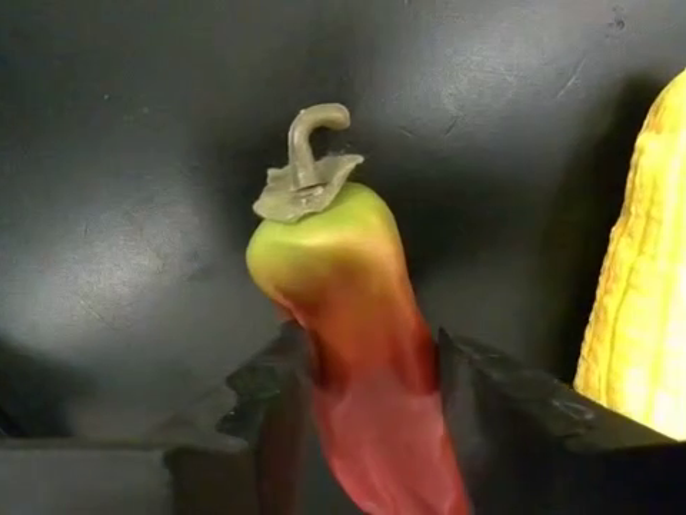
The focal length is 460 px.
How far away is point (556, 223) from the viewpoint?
0.419 ft

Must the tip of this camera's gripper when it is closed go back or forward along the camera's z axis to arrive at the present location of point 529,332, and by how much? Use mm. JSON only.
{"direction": "forward", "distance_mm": 31}

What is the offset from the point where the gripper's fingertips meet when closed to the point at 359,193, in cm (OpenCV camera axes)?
(-0.4, -3.4, -1.0)

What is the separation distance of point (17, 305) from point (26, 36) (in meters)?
0.08

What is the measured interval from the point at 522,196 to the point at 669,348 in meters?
0.05

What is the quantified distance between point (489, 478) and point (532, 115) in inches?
3.41

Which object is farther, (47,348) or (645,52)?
(47,348)

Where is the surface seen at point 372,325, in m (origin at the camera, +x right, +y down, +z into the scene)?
(0.007, 0.015, 0.105)

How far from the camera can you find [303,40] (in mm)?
111

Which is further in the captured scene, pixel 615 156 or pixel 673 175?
pixel 615 156

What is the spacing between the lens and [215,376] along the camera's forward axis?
14.5 cm

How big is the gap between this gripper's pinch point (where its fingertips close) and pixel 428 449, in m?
0.03

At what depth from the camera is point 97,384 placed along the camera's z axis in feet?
0.48

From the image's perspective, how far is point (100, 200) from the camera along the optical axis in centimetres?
12.5

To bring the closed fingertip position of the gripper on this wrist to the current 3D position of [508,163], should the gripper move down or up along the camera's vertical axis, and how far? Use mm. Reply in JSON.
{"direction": "up", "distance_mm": 45}

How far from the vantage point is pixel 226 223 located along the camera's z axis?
0.13m

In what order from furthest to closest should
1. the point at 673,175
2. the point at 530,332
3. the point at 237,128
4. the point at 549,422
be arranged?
the point at 530,332 → the point at 237,128 → the point at 673,175 → the point at 549,422

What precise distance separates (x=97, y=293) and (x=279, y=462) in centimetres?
9.1

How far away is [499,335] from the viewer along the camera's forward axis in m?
0.14

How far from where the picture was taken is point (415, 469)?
121mm

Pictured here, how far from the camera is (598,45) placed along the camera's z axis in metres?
0.11

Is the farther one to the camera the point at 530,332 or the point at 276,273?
the point at 530,332

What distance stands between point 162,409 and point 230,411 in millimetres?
100

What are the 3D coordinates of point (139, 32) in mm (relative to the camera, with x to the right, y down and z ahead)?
(-49, -54, 109)

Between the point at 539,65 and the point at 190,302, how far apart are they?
0.11m

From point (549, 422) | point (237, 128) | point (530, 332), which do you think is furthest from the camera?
point (530, 332)

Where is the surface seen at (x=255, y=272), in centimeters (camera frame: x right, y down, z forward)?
(-2.0, 0.3, 10.7)
